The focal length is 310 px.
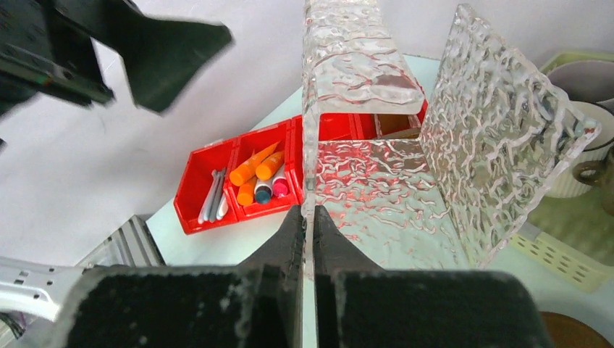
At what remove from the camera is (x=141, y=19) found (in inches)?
8.09

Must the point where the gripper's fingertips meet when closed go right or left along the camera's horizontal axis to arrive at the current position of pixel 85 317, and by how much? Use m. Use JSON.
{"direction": "left", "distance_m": 0.023}

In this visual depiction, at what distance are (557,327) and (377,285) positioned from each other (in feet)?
1.261

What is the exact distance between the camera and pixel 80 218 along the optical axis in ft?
2.247

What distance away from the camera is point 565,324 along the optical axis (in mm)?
303

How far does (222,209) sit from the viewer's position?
54.9cm

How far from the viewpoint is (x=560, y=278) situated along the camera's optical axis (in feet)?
1.152

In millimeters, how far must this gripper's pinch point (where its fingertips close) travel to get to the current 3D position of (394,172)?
72

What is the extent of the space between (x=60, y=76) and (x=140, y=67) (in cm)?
4.9

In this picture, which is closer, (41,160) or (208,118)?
(41,160)

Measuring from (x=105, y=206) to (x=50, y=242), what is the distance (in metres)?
0.127

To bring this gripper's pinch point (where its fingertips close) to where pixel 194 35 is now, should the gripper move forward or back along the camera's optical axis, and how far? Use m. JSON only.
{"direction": "forward", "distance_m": 0.049}

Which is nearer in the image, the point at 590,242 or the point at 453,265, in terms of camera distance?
the point at 453,265

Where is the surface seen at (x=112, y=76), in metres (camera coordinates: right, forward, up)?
(-0.392, 0.613, 0.197)

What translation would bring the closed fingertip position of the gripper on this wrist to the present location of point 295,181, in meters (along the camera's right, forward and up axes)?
(-0.022, 0.375, 0.007)

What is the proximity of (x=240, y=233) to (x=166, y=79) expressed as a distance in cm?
41.7

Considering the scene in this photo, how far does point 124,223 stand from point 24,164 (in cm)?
22.8

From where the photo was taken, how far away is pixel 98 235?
726 mm

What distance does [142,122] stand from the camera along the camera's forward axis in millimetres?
680

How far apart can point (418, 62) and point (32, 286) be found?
78.0 centimetres

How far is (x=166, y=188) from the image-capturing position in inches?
30.61

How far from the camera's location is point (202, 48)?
198 millimetres

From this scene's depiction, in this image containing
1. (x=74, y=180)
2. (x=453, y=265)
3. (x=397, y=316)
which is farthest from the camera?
(x=74, y=180)

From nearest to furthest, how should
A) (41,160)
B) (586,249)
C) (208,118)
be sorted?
(586,249), (41,160), (208,118)

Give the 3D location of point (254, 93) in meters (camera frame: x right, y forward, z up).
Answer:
(-0.143, 0.811, 0.214)

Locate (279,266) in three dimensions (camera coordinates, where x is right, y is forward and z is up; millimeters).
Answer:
(-7, 76, -22)

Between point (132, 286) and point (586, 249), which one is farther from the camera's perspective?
point (586, 249)
